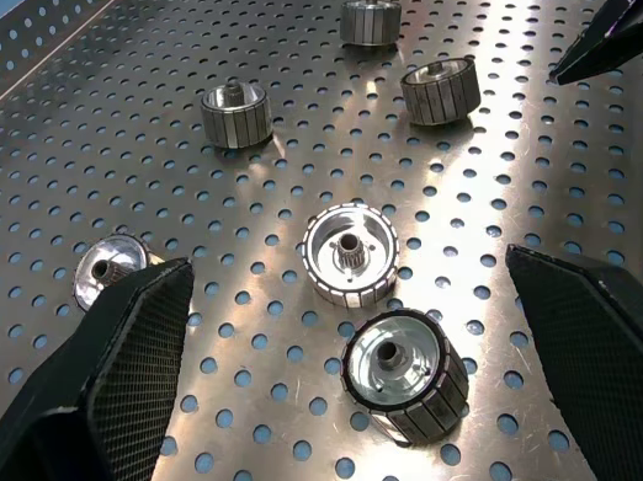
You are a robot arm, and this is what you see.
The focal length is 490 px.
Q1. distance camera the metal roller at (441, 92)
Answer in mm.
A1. Somewhere near 252 mm.

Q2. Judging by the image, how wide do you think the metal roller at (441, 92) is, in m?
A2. Around 0.039 m across.

